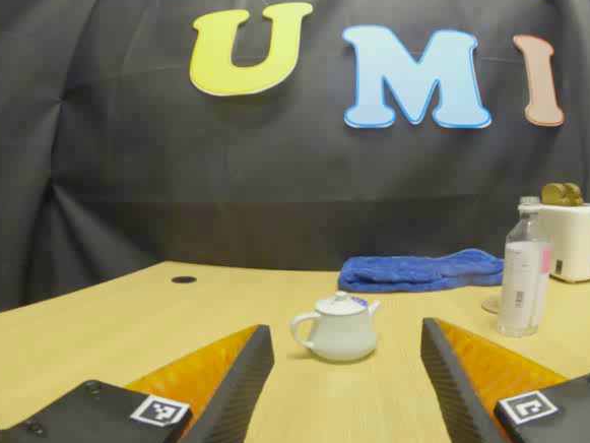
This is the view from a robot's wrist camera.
So how far away from us is the teapot seen at (337, 328) in this picture in inches? Reply in plain English.
The teapot seen at (337, 328) is at a depth of 13.8 inches.

Is it the spot at pixel (449, 274) or the spot at pixel (220, 205) that's closer to the camera? Reply in plain English.
Looking at the spot at pixel (449, 274) and the spot at pixel (220, 205), what sits nearer the lens is the spot at pixel (449, 274).

how far away is the spot at pixel (286, 135) from the camera in this shot
Report lengths in inches. Reply in plain English.
The range from the camera to the spot at pixel (286, 135) is 29.9 inches.

Is the spot at pixel (302, 328) or is the spot at pixel (259, 82) the farther one from the camera? Reply in plain English.
Between the spot at pixel (302, 328) and the spot at pixel (259, 82), the greater distance from the camera belongs to the spot at pixel (259, 82).

What's the depth to the spot at pixel (281, 70) in inches? Reply in plain English.
In this image, the depth of the spot at pixel (281, 70) is roughly 29.2 inches.

what is distance between the spot at pixel (220, 205) and the spot at pixel (449, 274)
Report lengths in inches. Reply in plain English.
The segment joining the spot at pixel (220, 205) and the spot at pixel (449, 274) has a length of 22.2 inches.

